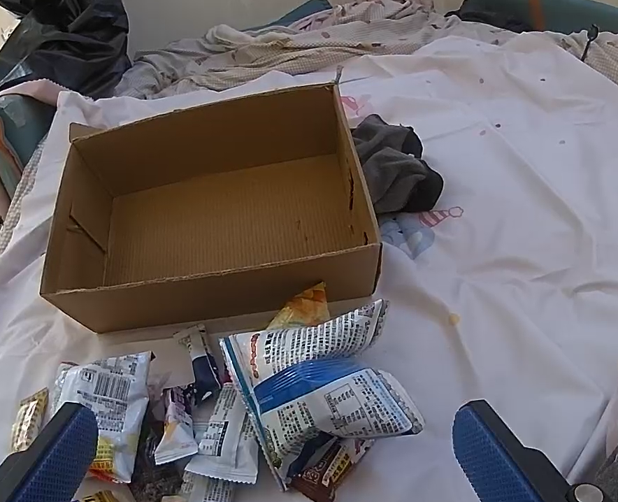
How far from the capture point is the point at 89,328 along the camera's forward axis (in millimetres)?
372

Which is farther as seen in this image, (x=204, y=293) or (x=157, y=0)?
(x=157, y=0)

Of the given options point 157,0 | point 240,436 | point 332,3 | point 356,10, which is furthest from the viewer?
point 332,3

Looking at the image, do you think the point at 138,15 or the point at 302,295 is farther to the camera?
the point at 138,15

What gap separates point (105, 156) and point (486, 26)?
47.42 inches

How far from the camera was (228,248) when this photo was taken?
42.8 centimetres

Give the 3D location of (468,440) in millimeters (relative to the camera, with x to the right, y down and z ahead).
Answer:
(41, 47, 96)

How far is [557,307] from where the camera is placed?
33.0 centimetres

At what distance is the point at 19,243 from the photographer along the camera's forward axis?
488mm

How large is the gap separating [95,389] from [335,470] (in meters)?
0.175

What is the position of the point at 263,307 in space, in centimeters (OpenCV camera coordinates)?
(-4.0, 4.9, 37.0)

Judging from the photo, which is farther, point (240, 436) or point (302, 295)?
point (302, 295)

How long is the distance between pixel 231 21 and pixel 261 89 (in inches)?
38.58

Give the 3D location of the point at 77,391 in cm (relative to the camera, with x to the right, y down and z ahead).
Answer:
(-16.2, 9.8, 26.0)

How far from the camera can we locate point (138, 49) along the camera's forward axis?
1.609 m

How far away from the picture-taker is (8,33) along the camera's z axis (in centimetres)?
120.7

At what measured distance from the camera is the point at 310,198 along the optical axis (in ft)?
1.481

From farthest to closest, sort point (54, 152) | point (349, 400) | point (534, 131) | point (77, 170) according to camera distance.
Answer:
point (54, 152) > point (534, 131) > point (77, 170) > point (349, 400)

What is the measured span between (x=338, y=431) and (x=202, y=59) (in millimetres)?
1395

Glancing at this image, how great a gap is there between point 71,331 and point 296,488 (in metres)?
0.289

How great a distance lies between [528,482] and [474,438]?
0.026m

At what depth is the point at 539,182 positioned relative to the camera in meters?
0.442

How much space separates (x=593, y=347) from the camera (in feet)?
0.900
